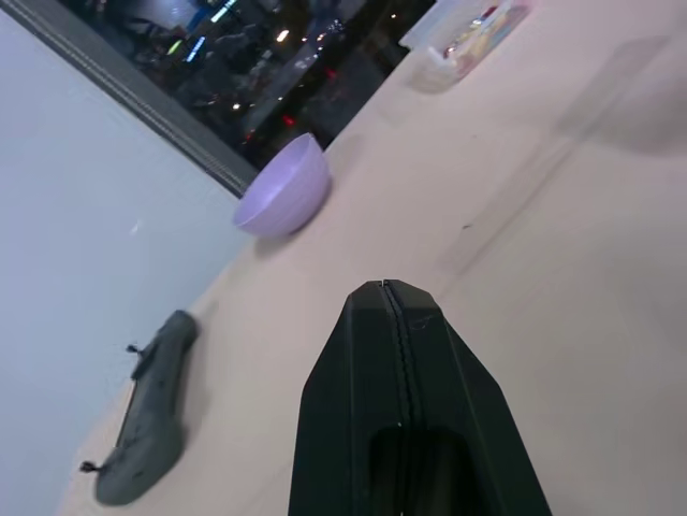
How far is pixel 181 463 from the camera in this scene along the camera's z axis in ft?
1.071

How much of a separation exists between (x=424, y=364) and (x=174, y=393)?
39.7 centimetres

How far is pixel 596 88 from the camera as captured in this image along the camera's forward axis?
9.01 inches

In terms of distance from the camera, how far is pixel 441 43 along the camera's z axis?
1.456 feet

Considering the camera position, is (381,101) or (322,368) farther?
(381,101)

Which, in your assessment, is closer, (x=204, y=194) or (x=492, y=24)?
(x=492, y=24)

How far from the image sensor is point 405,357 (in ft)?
0.217

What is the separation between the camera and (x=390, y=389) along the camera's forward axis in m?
0.061

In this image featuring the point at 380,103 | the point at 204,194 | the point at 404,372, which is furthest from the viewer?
the point at 204,194

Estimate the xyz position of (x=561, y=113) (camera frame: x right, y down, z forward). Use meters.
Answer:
(0.126, -0.084, 0.237)

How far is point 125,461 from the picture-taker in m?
0.316

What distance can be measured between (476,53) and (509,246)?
27.1cm

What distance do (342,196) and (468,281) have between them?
231 millimetres

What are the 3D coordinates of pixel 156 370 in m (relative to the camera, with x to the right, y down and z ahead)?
(-0.180, 0.106, 0.410)

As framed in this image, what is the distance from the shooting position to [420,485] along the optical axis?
0.203 feet

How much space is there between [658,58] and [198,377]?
0.421 m

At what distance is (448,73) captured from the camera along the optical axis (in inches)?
16.26

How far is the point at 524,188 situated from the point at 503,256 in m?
0.045

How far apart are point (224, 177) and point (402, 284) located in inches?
29.19

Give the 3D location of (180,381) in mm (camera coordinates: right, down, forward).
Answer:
(-168, 126, 442)

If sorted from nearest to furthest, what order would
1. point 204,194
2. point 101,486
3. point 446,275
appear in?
point 446,275
point 101,486
point 204,194

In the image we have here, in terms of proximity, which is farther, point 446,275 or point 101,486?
point 101,486

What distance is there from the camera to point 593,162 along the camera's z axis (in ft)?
0.646
